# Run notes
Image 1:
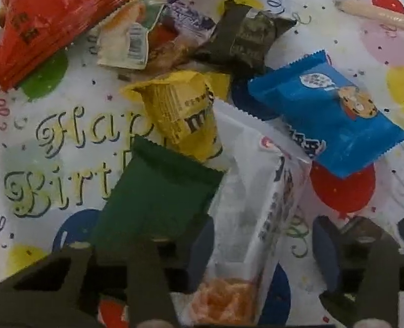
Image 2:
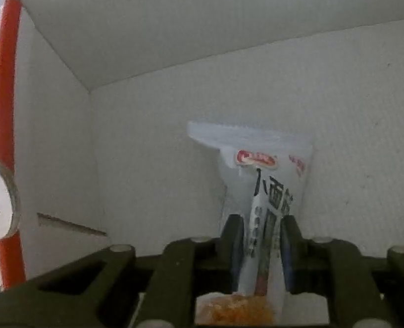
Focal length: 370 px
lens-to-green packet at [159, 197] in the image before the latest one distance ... 194 millimeters
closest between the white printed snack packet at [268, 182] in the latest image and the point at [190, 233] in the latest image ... The white printed snack packet at [268, 182] in the latest image
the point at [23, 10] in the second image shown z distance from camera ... 153 millimeters
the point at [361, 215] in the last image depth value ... 197 millimeters
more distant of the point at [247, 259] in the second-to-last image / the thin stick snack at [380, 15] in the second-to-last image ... The thin stick snack at [380, 15] in the second-to-last image
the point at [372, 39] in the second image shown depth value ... 223 millimeters
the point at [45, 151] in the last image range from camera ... 161 millimeters
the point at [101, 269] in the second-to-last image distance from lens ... 95 millimeters
